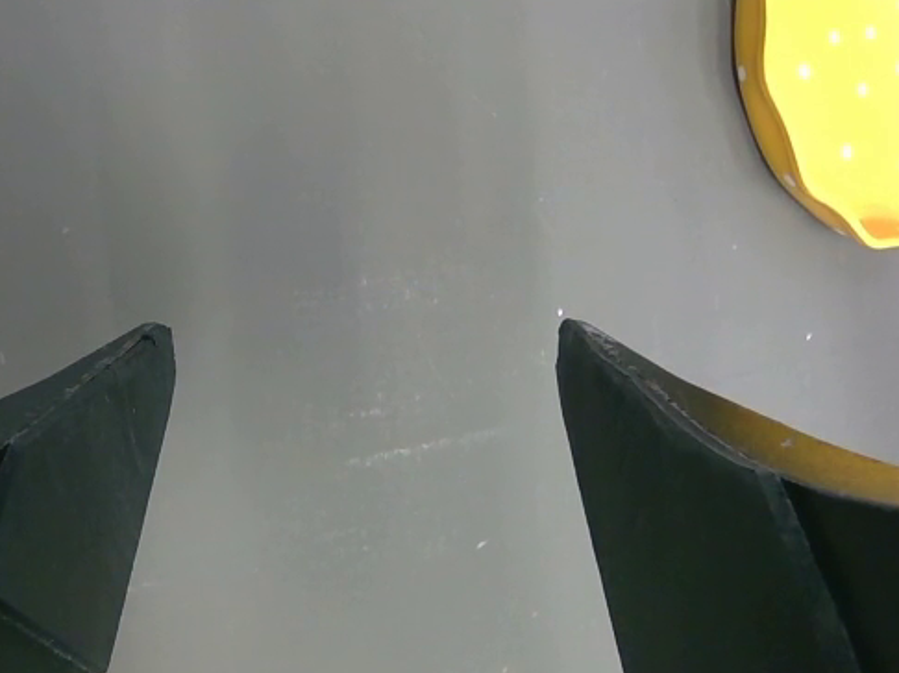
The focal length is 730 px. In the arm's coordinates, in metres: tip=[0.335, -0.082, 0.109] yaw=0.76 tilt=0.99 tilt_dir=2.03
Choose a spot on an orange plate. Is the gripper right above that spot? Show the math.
Orange plate: at (848, 43)
Spot straight below the gripper: (248, 321)
Error right in the picture ~ 0.285 m
Error up in the picture ~ 0.126 m
Picture right, in the arm's axes = (cos(yaw), sin(yaw)) = (cos(0.76), sin(0.76)) = (0.725, 0.689)
Picture up, in the arm's axes = (-sin(yaw), cos(yaw)) = (-0.689, 0.725)
Move = error right * picture right + error up * picture up = 0.285 * (0.725, 0.689) + 0.126 * (-0.689, 0.725) = (0.120, 0.288) m
Target = tip + move = (0.335, -0.082) + (0.120, 0.288) = (0.455, 0.206) m
Length of the move = sqrt(0.120**2 + 0.288**2) = 0.312 m
Lined up (within 0.02 m)? 0.312 >= 0.02, so no
